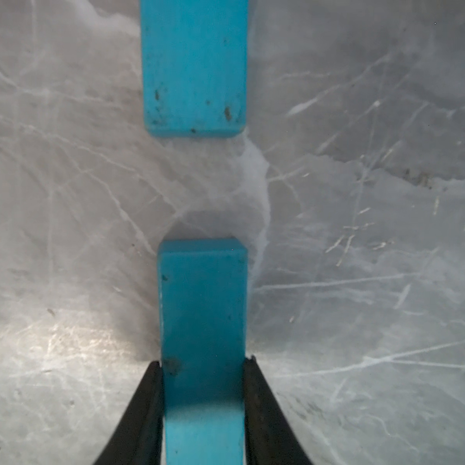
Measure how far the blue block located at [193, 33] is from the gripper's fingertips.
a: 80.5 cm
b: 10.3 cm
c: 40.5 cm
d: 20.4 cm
b
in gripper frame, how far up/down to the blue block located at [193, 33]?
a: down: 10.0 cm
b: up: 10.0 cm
b
